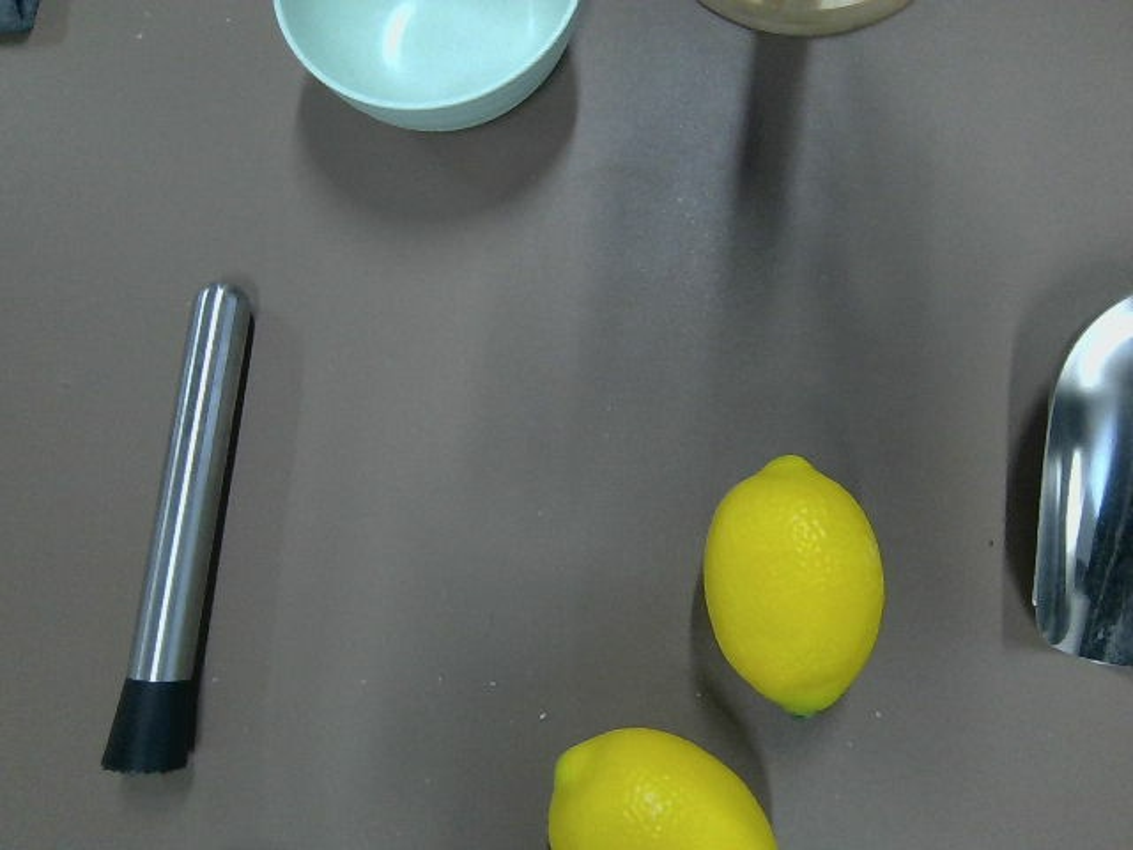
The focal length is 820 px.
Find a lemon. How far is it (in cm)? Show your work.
Position in the image: (792, 558)
Endpoints: (732, 665), (854, 502)
Size in pixels = sqrt((854 - 732)^2 + (665 - 502)^2) = 204 px
Physical size ≈ 7.3 cm
Distance = focal length * physical size / size in pixels = 820 * 7.3 / 204 = 29.3 cm
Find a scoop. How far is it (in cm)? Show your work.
Position in the image: (1084, 556)
Endpoints: (1082, 333), (1082, 656)
Size in pixels = 656 - 333 = 323 px
Physical size ≈ 12.6 cm
Distance = focal length * physical size / size in pixels = 820 * 12.6 / 323 = 32.0 cm
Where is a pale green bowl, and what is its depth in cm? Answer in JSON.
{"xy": [418, 62], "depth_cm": 39.2}
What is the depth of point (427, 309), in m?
0.38
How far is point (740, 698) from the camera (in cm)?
33.3
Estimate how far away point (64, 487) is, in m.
0.38
